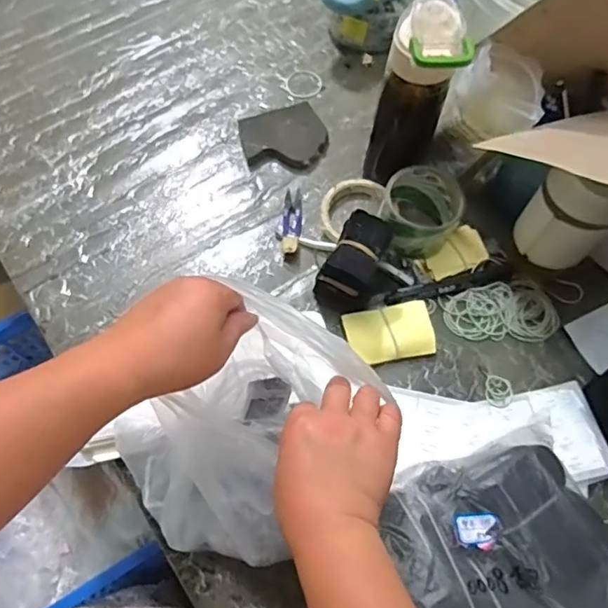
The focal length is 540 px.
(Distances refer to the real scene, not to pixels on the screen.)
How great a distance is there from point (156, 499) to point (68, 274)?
298mm

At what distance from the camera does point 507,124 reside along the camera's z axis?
0.585 metres

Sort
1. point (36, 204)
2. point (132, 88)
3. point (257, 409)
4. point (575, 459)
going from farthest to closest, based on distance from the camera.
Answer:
point (132, 88) → point (36, 204) → point (575, 459) → point (257, 409)

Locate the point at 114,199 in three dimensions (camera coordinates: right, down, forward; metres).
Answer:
(-0.238, -0.130, 0.667)

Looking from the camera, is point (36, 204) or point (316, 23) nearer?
point (36, 204)

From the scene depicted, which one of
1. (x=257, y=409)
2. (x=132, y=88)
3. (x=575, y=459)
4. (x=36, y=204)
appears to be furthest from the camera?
(x=132, y=88)

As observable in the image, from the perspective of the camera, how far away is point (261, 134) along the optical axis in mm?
698

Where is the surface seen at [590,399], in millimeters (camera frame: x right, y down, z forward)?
(287, 98, 570)

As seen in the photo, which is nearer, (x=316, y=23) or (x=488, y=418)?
(x=488, y=418)

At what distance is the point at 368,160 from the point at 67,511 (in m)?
0.750

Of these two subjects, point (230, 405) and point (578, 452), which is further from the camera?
point (578, 452)

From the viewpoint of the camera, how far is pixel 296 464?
0.368 m

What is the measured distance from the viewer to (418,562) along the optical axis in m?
0.432

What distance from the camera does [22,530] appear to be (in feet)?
2.857

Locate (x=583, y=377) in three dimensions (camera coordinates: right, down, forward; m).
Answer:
(0.293, 0.079, 0.595)

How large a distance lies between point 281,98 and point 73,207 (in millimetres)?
314

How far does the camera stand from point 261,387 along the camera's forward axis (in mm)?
460

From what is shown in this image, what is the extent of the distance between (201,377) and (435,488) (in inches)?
9.16

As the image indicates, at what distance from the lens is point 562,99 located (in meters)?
0.612

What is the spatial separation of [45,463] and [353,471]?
0.196 metres

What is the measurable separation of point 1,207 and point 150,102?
0.787 feet

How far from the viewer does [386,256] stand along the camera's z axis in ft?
2.037

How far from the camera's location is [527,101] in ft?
1.901
